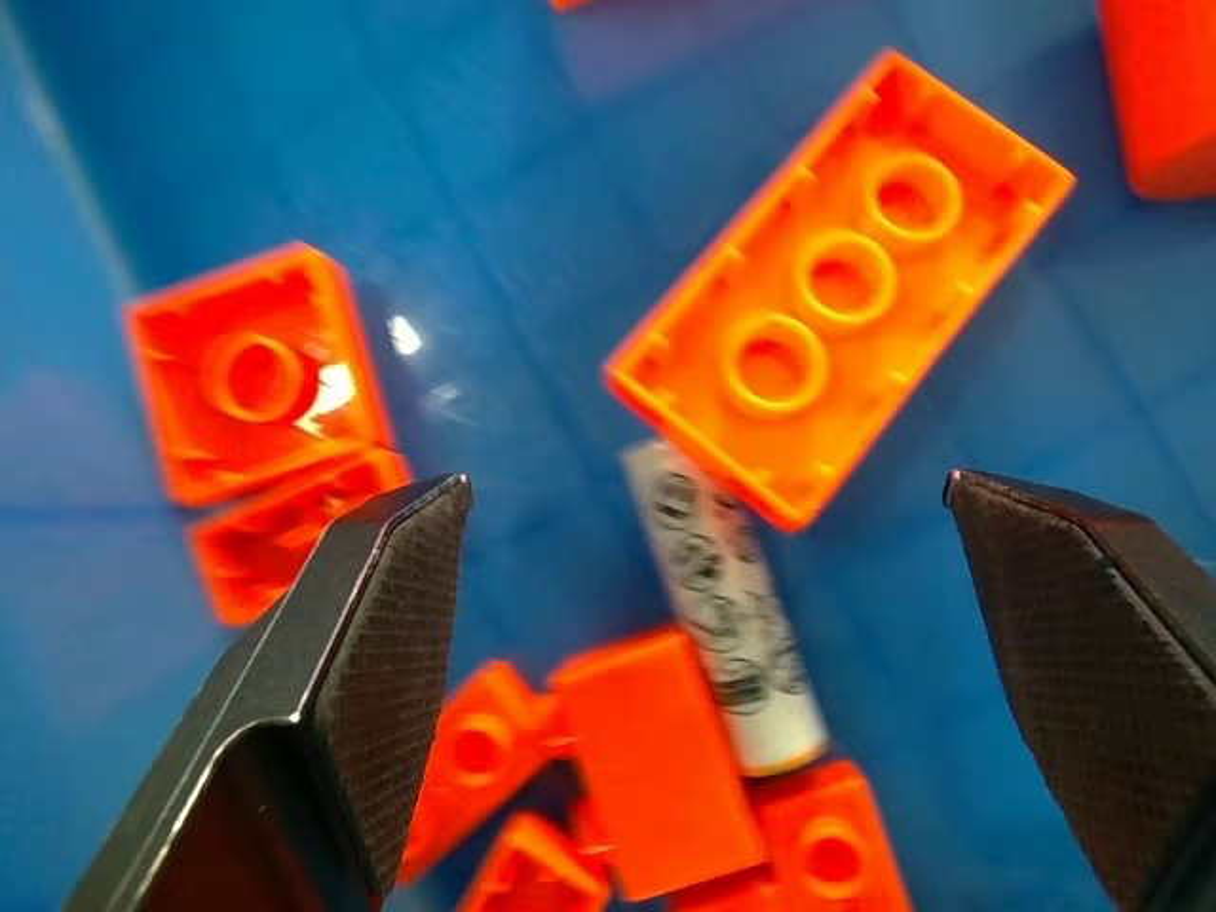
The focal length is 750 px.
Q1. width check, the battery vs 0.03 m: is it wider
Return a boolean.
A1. False

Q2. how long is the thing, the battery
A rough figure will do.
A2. 0.05 m.

